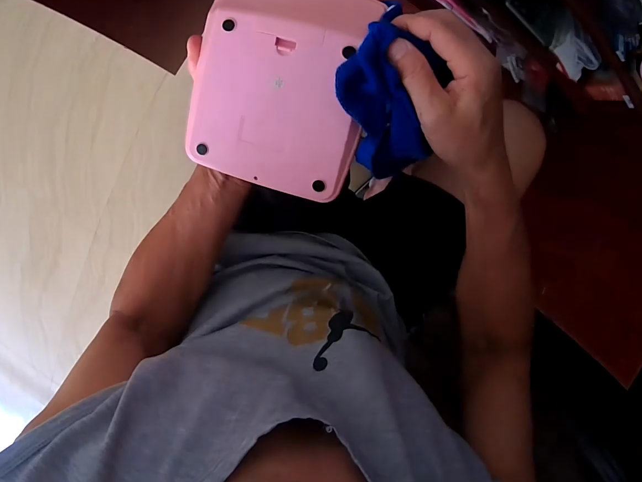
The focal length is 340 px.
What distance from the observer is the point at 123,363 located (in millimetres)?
252

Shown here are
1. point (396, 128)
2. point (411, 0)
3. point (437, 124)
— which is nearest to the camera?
point (437, 124)

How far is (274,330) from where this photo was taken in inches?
12.63

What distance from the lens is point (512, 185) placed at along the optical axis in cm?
25.4

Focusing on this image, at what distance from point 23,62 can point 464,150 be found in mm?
1164

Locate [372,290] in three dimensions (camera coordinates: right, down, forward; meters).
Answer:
(0.067, 0.062, 0.426)

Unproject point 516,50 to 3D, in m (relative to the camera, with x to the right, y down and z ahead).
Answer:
(0.530, -0.454, 0.666)

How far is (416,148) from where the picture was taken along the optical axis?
0.249 m

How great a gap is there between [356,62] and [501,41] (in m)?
0.726

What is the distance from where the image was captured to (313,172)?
0.272m

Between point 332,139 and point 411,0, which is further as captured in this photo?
point 411,0

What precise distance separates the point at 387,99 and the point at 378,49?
36 mm

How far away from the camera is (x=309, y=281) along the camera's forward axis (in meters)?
0.370

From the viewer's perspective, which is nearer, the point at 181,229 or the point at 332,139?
the point at 332,139

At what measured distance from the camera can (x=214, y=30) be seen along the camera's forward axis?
0.715 ft

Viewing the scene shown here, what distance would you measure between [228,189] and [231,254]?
0.364ft

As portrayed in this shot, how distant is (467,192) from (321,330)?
0.585 ft

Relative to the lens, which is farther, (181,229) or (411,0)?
(411,0)

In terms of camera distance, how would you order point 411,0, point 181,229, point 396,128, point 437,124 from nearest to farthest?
point 437,124 → point 396,128 → point 181,229 → point 411,0

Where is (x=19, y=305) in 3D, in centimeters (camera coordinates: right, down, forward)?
(-105.3, 25.9, 85.2)

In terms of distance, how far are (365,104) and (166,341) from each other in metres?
0.306

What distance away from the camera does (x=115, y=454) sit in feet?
0.481

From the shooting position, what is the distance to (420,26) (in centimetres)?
19.6
